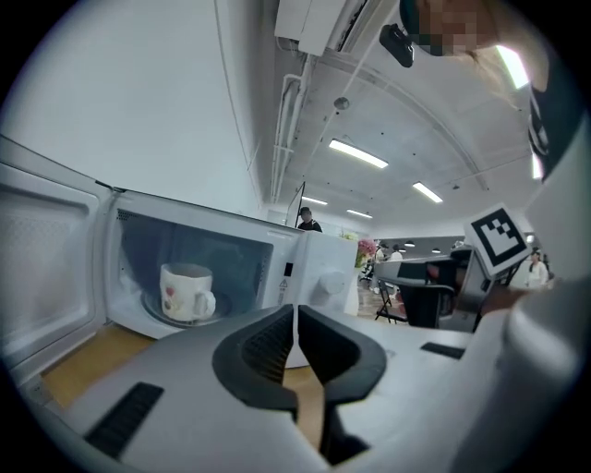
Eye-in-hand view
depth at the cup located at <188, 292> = 190 millimeters
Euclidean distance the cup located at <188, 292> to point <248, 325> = 196 millimeters
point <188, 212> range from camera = 177 millimeters
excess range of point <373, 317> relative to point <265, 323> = 2048 millimeters
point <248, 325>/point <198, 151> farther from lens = point <198, 151>
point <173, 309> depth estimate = 177 millimeters
